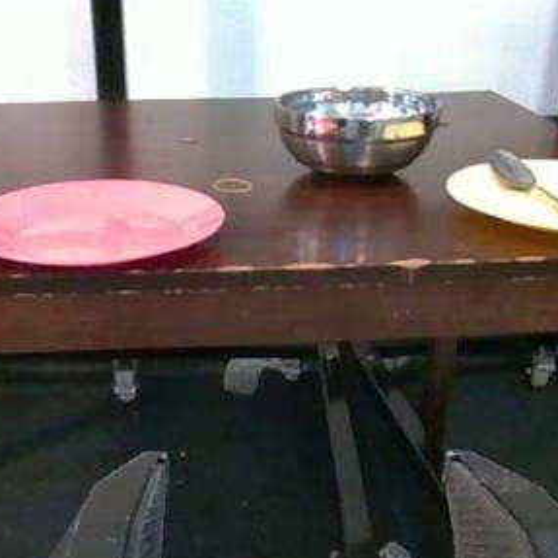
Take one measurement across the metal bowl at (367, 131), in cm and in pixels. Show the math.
Real size ≈ 13.8 cm
Opposite edges: (280, 131), (432, 131)
Size in the image = 432 − 280 = 152 px
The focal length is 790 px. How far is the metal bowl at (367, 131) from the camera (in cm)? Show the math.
Depth = focal length × real size / size in the image = 790 × 13.8 / 152 = 71.7 cm
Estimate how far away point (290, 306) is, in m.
0.577
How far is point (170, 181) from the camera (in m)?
0.738
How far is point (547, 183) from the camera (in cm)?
70.5
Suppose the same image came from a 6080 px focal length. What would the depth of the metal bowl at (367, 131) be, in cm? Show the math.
Depth = focal length × real size / size in the image = 6080 × 13.8 / 152 = 552.0 cm
